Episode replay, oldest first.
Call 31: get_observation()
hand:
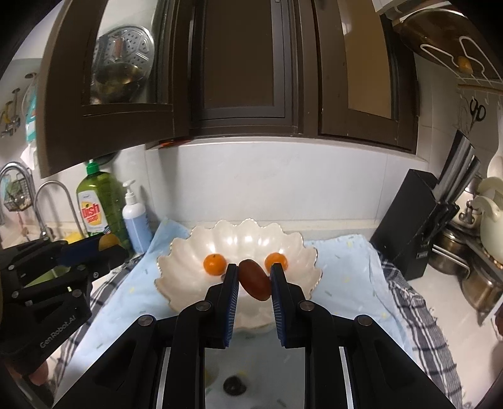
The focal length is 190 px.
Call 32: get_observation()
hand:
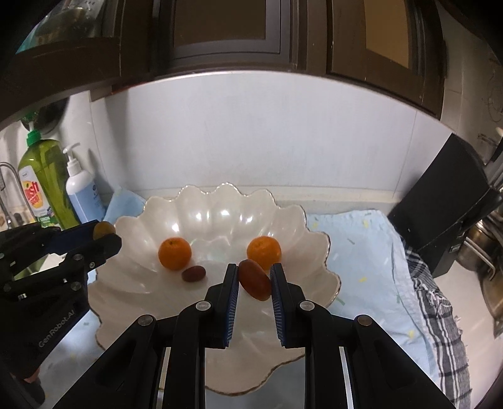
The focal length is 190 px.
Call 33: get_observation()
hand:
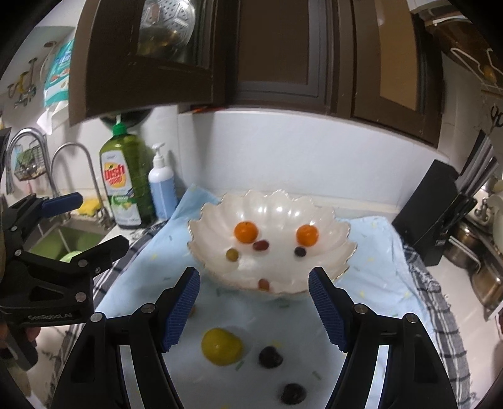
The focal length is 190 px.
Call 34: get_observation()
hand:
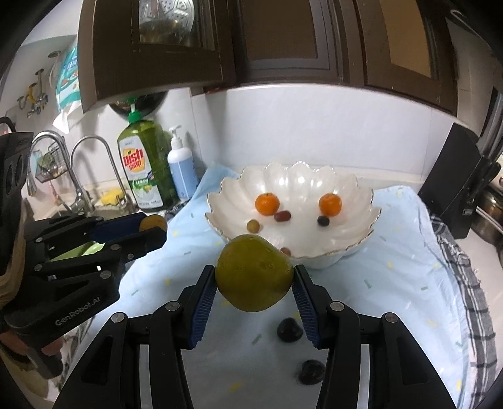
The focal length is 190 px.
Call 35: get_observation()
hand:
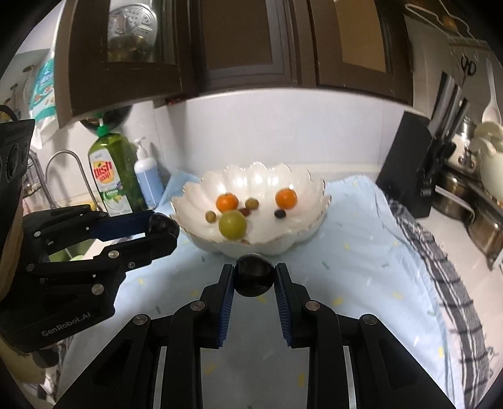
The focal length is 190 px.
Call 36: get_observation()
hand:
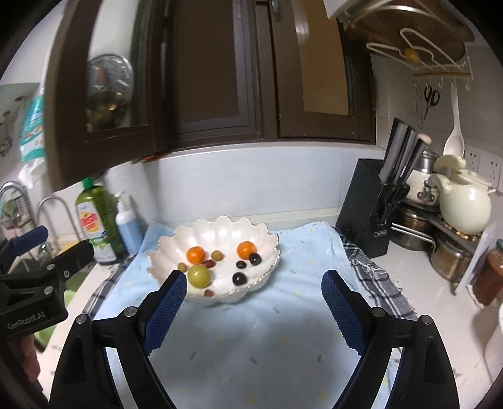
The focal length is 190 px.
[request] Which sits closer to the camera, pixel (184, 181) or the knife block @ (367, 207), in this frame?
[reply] The knife block @ (367, 207) is closer to the camera.
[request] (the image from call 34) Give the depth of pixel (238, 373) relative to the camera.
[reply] 153 mm or so.
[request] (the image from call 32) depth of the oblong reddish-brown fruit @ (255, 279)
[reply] It's about 109 mm away.
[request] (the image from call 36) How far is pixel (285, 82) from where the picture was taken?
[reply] It's roughly 449 mm from the lens.
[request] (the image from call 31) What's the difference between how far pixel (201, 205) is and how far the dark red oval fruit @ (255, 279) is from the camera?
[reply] Depth difference is 330 mm.
